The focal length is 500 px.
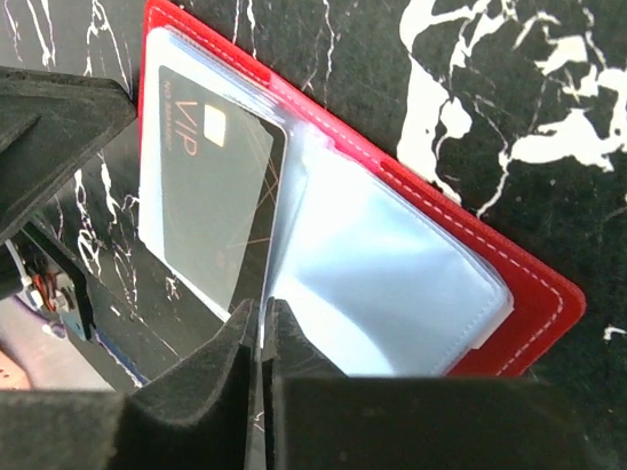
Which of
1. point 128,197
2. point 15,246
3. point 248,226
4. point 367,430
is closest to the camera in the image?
point 367,430

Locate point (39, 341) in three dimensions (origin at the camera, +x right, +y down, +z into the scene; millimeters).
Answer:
(-299, 116, 520)

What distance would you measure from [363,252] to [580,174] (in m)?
0.06

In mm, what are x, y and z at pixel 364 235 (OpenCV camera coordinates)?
(14, 0, 135)

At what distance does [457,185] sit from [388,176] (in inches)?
0.70

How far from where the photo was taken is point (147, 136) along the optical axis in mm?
176

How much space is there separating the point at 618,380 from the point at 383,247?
6.1cm

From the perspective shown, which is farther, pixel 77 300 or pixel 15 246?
pixel 15 246

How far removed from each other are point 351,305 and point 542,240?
0.181 feet

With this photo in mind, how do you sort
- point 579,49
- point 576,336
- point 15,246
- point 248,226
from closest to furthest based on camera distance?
point 579,49 < point 576,336 < point 248,226 < point 15,246

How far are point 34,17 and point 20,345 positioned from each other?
1.725 ft

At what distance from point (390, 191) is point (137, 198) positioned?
14.9 centimetres

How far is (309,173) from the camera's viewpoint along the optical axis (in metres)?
0.14

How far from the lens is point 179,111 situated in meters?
0.16

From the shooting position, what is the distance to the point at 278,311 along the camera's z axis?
0.417ft

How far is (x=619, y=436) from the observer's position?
0.387ft

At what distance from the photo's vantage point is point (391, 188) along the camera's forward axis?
129mm

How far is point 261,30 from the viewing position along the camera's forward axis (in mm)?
143

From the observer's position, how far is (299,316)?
0.534 feet

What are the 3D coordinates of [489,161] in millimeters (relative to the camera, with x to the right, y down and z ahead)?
(39, -16, 114)

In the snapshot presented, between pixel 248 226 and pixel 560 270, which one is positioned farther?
pixel 248 226

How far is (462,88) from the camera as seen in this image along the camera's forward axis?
11.2cm

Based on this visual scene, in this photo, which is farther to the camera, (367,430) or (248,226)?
(248,226)
